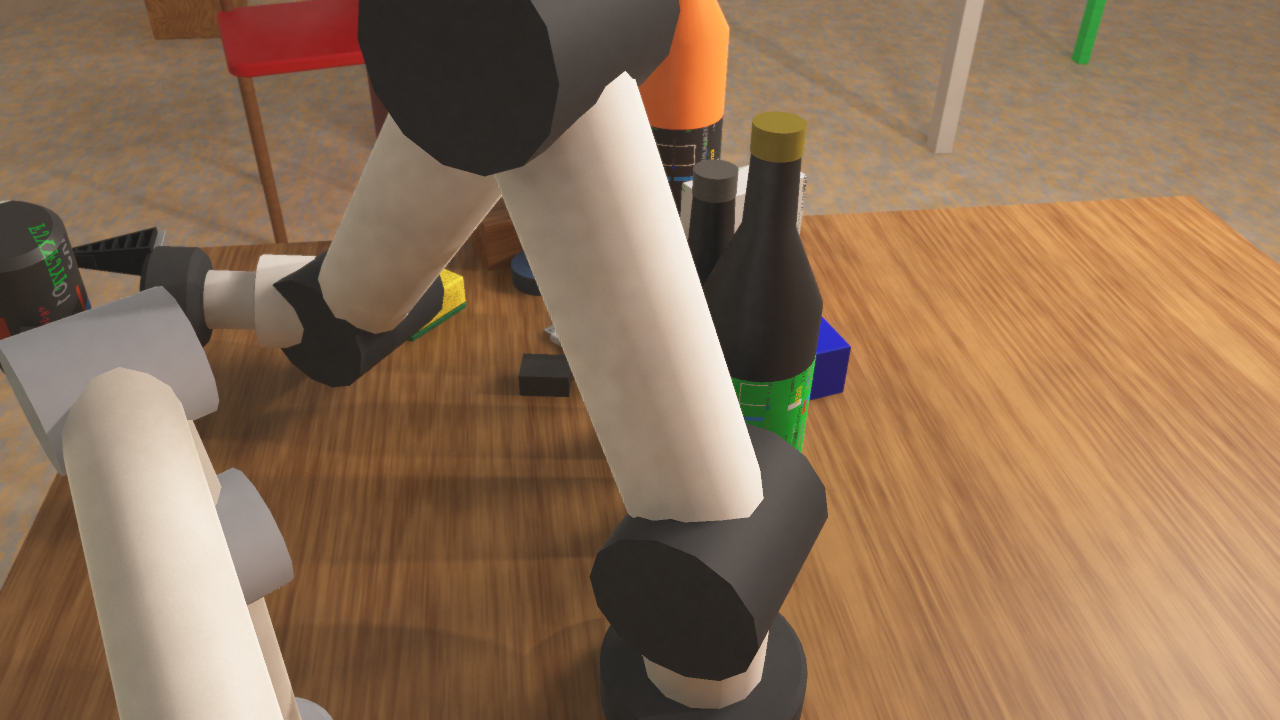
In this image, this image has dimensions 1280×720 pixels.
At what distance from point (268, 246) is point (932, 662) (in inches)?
29.77

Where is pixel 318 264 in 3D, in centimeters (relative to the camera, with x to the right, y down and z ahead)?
(-23.8, -7.1, 73.9)

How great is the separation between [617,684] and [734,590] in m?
0.143

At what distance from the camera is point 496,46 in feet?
1.197

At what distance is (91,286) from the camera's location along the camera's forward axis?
2259 millimetres

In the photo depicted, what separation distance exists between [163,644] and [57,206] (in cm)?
266.2

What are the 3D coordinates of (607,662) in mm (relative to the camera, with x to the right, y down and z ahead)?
(-19, 175, 579)

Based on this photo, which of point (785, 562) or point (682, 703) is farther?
point (682, 703)

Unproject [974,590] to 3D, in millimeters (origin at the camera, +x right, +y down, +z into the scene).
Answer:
(225, 155, 673)

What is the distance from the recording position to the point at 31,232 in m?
0.692

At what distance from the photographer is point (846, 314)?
3.088 feet

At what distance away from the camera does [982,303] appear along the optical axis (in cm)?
96.1

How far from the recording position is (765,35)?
12.239ft

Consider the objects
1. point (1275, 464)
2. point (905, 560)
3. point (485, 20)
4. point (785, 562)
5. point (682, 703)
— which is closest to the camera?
point (485, 20)

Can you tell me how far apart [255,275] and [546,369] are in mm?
237

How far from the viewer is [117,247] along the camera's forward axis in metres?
0.772

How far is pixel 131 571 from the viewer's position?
0.332 m

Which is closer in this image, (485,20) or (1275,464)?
(485,20)

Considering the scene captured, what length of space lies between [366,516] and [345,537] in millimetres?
23

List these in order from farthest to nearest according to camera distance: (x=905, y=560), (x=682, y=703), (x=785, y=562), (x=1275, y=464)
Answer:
(x=1275, y=464), (x=905, y=560), (x=682, y=703), (x=785, y=562)

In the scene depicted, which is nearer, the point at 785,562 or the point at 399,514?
the point at 785,562

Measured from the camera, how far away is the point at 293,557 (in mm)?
686

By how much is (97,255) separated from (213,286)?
0.341 ft
